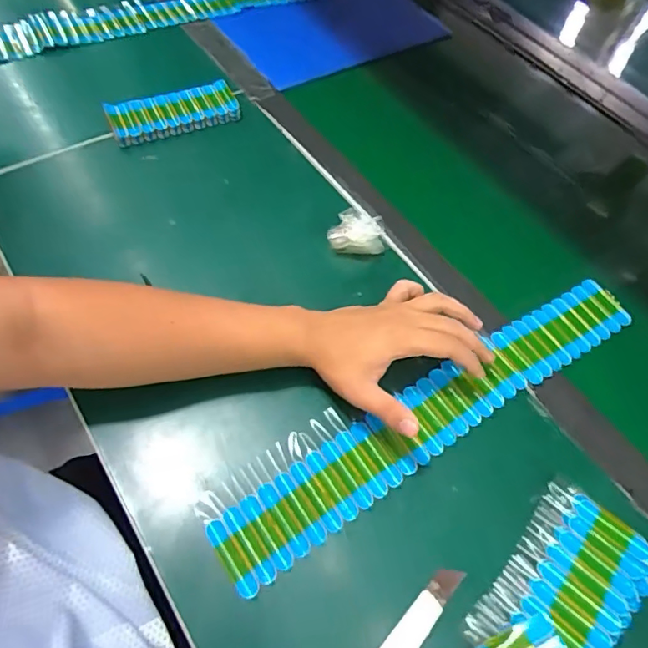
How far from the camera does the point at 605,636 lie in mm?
377

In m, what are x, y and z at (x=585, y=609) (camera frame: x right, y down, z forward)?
(0.194, 0.211, 0.386)

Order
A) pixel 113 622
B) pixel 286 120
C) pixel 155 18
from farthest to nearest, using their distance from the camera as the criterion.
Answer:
pixel 155 18 → pixel 286 120 → pixel 113 622

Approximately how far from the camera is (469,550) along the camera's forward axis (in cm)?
41.1

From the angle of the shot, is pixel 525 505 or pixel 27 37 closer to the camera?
pixel 525 505

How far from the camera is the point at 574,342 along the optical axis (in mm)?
522

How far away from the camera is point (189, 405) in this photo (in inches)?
18.18

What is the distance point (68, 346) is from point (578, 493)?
42.3 cm

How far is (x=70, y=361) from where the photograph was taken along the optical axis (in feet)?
1.292

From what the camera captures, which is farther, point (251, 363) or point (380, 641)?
point (251, 363)

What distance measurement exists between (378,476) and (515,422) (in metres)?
0.140

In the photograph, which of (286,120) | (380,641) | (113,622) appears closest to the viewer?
(380,641)

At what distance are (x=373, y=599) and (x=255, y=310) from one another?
245mm

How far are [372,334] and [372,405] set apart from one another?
6.2 cm

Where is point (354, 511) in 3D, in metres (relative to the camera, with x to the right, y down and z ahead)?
(0.025, 0.150, 0.420)

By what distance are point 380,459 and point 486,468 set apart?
93 millimetres

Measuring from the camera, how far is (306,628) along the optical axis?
14.95 inches

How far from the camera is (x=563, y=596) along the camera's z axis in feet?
1.284

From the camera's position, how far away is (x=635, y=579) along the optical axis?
0.403 m

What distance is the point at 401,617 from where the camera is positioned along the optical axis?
0.384 m

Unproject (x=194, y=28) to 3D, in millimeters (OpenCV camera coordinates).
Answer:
(-189, -432, 748)

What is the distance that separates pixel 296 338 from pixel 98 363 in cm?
15.7
